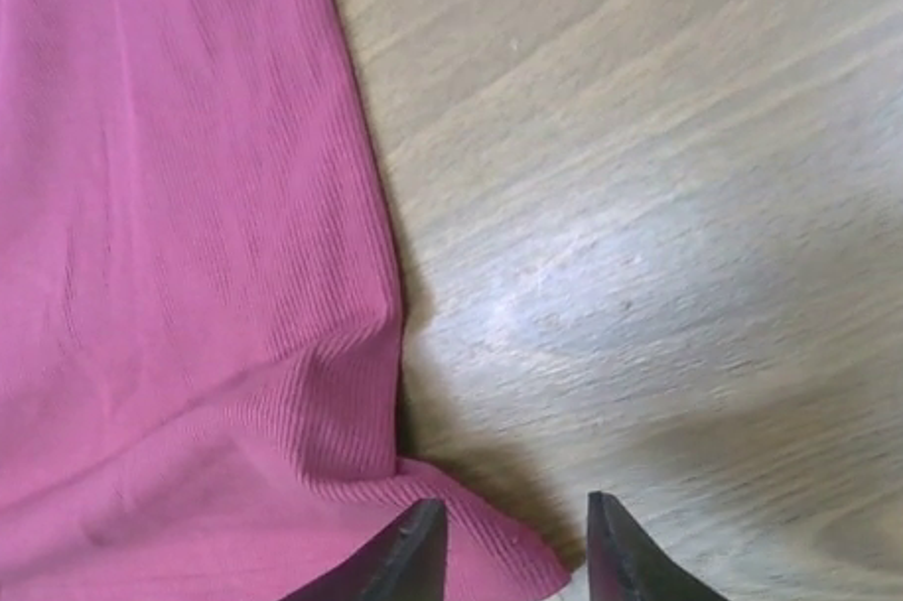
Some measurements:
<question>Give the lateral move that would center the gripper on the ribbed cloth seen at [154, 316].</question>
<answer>Maybe 115 mm left.</answer>
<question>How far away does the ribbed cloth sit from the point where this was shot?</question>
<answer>241 mm, roughly.</answer>
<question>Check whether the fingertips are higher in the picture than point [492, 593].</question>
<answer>Yes.</answer>
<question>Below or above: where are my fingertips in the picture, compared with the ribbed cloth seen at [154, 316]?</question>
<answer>The fingertips appear below the ribbed cloth seen at [154, 316] in the picture.</answer>
